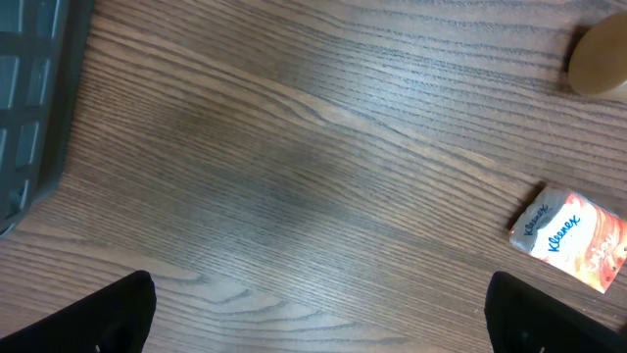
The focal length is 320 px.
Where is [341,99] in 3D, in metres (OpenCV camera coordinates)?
(0.018, -0.054, 0.220)

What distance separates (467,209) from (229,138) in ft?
0.608

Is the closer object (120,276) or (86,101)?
(86,101)

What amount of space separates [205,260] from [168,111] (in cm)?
11.7

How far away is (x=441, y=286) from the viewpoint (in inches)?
10.20

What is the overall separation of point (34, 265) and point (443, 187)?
32.8 cm

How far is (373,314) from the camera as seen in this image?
0.873ft

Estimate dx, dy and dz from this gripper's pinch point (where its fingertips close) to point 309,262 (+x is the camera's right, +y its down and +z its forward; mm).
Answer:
(-4, 34, 158)

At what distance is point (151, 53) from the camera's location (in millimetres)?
212

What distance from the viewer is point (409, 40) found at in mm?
210

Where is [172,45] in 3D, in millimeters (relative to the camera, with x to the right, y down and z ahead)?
(-95, -88, 211)

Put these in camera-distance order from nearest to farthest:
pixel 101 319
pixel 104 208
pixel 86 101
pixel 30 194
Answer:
pixel 101 319 < pixel 30 194 < pixel 86 101 < pixel 104 208

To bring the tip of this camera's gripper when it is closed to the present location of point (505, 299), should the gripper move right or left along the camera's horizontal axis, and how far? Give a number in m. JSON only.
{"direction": "right", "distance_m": 0.048}

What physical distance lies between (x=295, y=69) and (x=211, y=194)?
0.110 metres

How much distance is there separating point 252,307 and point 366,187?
5.43 inches

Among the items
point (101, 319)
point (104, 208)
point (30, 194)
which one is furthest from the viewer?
point (104, 208)

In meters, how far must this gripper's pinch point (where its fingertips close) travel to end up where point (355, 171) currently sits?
0.147

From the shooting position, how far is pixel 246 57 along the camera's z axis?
0.699 ft

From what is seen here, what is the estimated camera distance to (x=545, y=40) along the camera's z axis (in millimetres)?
210

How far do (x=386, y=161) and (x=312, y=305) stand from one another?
0.439 ft

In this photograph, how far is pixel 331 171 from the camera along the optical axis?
234mm

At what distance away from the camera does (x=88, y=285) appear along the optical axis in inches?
10.19

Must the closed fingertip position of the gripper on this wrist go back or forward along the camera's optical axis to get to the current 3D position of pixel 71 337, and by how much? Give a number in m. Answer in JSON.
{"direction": "back", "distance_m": 0.030}

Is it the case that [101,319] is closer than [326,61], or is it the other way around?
[101,319]

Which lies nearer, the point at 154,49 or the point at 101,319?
the point at 101,319

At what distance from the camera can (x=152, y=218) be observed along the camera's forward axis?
24.3cm

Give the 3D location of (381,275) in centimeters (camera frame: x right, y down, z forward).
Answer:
(5.4, 7.9, 25.6)
